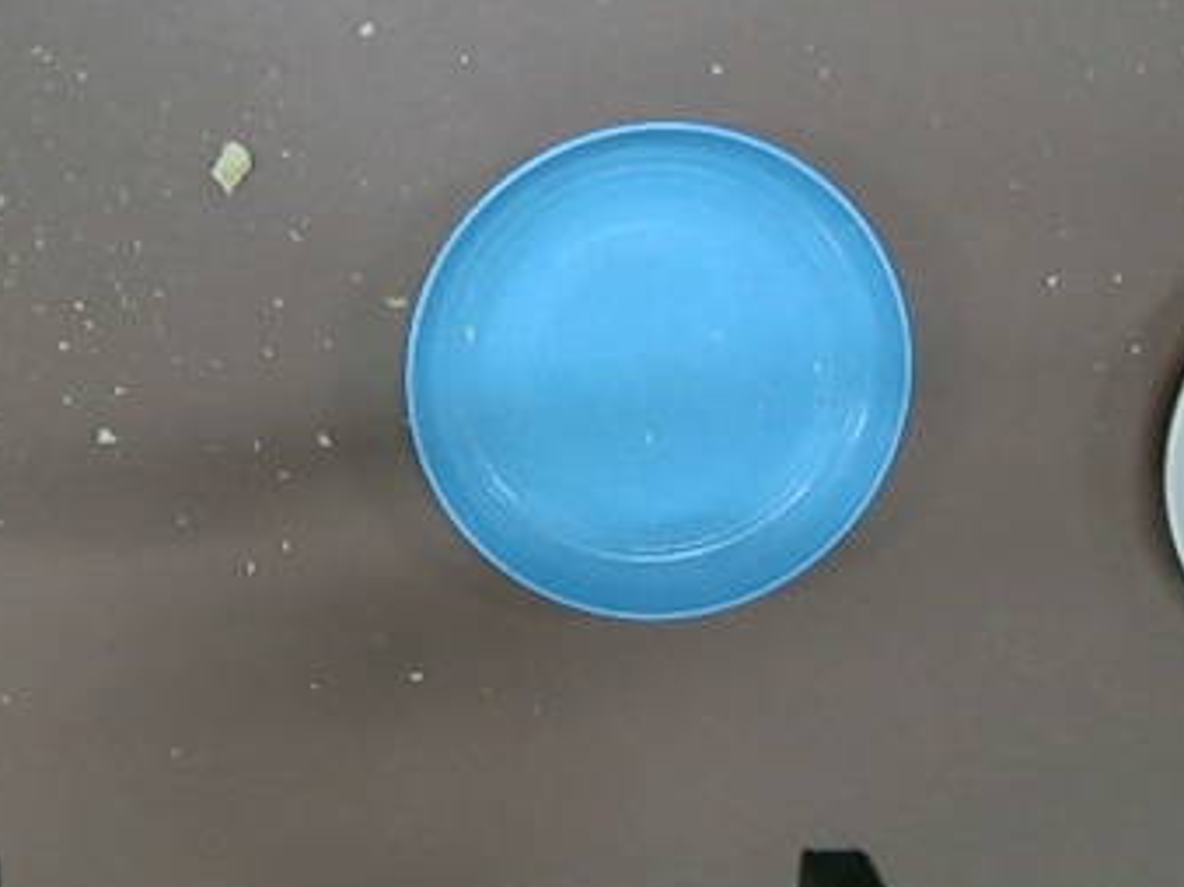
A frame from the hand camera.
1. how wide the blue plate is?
19.8 cm or so.
